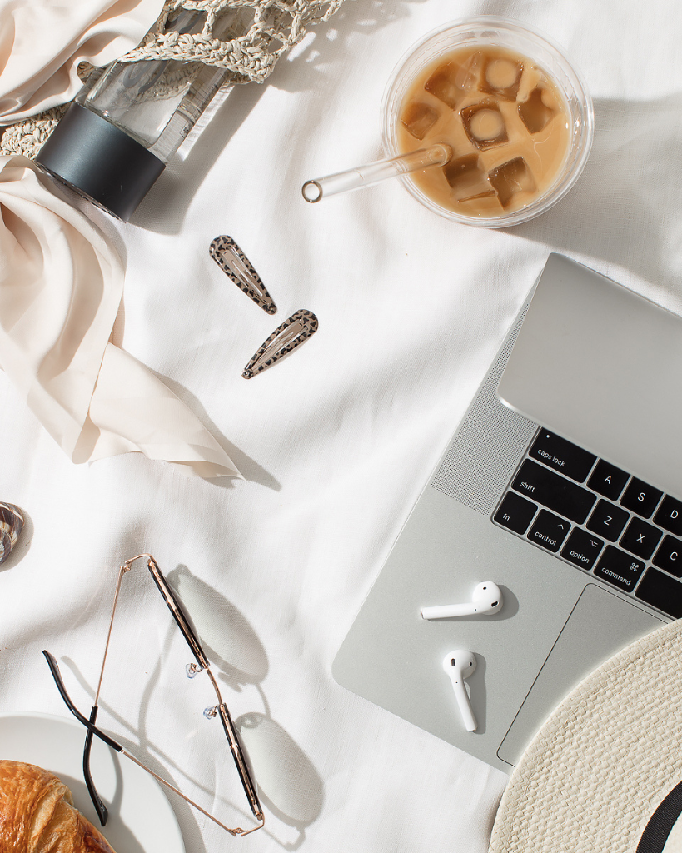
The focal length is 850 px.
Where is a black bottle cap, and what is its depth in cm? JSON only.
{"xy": [99, 162], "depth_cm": 38.6}
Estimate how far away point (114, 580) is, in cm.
43.0
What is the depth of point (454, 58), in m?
0.398
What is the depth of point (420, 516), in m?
0.408
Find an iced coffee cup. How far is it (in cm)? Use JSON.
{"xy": [490, 121], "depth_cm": 38.9}
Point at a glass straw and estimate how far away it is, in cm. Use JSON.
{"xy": [375, 172], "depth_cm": 39.3}
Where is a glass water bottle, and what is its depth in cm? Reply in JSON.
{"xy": [135, 120], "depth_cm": 40.5}
